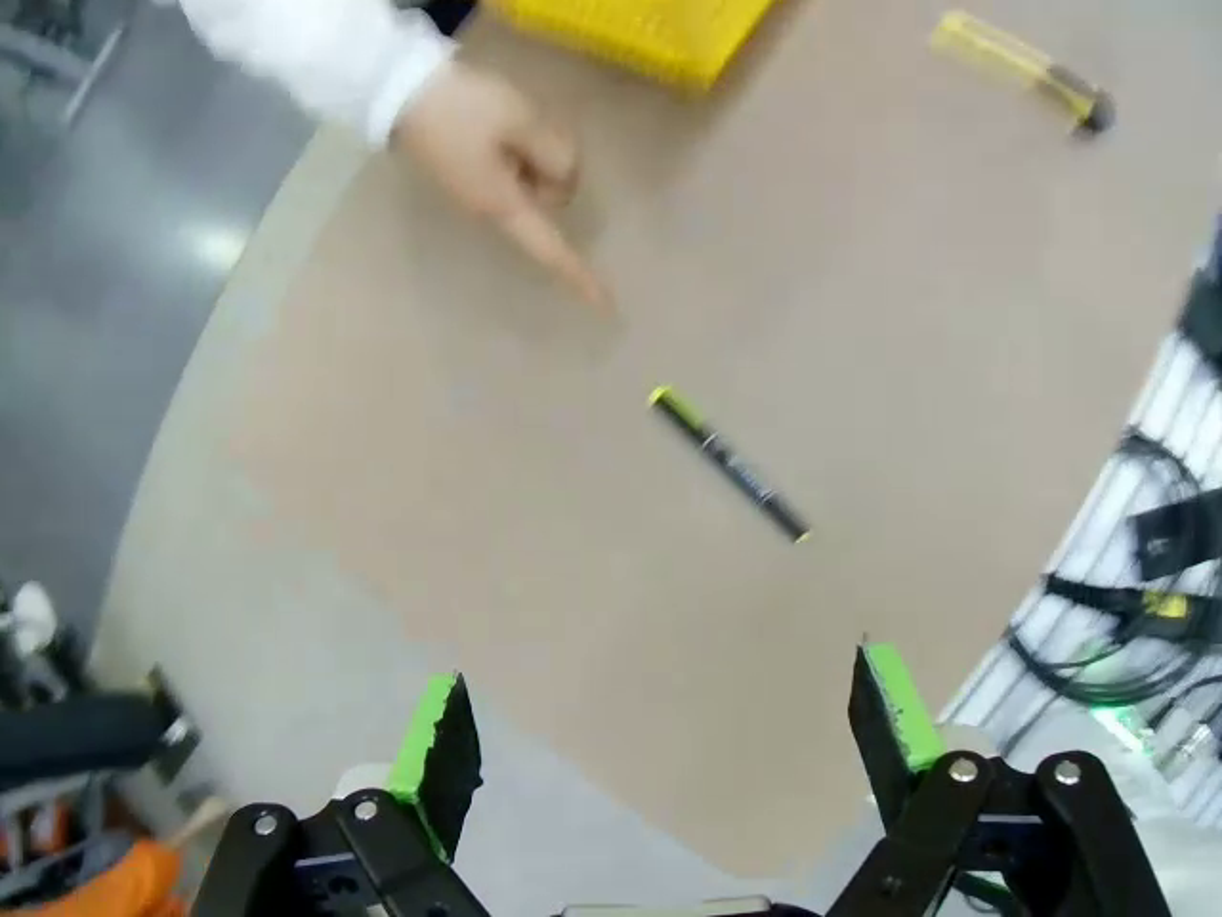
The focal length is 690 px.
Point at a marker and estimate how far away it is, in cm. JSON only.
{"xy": [663, 400], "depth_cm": 44.1}
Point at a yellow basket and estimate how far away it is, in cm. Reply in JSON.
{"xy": [680, 42], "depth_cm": 37.1}
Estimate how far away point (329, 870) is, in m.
0.087
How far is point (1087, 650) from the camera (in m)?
0.476
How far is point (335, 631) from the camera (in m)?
1.565
